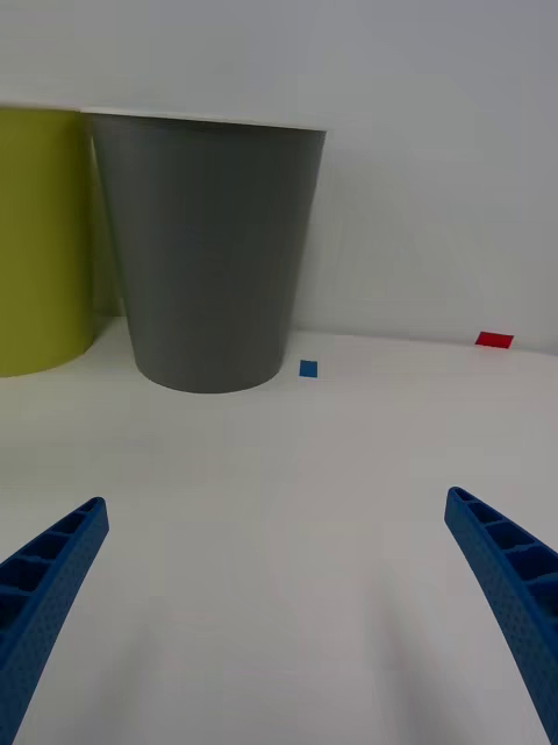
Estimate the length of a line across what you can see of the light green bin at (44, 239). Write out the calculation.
True size ~ 22.6 cm
Edges: (46, 110), (46, 368)
Apparent size = 368 - 110 = 258 px
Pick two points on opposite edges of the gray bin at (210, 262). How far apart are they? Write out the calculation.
True size ~ 22.8 cm
Edges: (186, 391), (207, 122)
Apparent size = sqrt((207 - 186)**2 + (391 - 122)**2) = 270 px
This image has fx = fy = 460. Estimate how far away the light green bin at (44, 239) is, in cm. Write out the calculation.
Distance = focal length * true size / apparent size = 460 * 22.6 / 258 = 40.3 cm
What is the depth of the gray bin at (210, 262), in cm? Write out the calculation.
Distance = focal length * true size / apparent size = 460 * 22.8 / 270 = 38.8 cm
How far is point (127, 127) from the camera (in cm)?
31.3
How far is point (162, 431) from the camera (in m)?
0.377
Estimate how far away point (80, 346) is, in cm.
47.7
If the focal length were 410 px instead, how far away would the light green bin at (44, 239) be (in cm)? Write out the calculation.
Distance = focal length * true size / apparent size = 410 * 22.6 / 258 = 35.9 cm
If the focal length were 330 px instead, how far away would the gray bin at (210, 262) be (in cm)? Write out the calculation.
Distance = focal length * true size / apparent size = 330 * 22.8 / 270 = 27.9 cm
